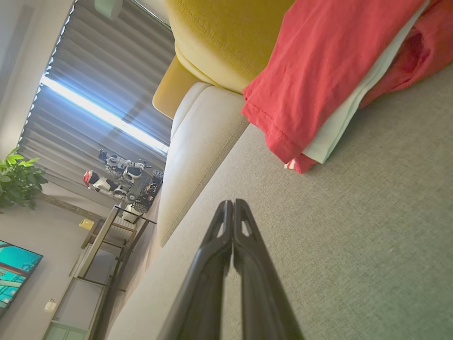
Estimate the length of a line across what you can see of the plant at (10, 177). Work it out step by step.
True size ≈ 63.0 cm
Opposite edges: (4, 159), (21, 206)
Size in the image = √((21 − 4)² + (206 − 159)²) = 50 px
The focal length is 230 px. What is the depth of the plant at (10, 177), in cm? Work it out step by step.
Depth = focal length × true size ÷ size in the image = 230 × 63.0 ÷ 50 = 289.8 cm
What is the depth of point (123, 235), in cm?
331.4
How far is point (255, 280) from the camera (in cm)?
6.5
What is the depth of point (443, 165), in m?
0.130
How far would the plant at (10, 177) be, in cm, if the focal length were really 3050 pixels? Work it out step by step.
Depth = focal length × true size ÷ size in the image = 3050 × 63.0 ÷ 50 = 3843.0 cm
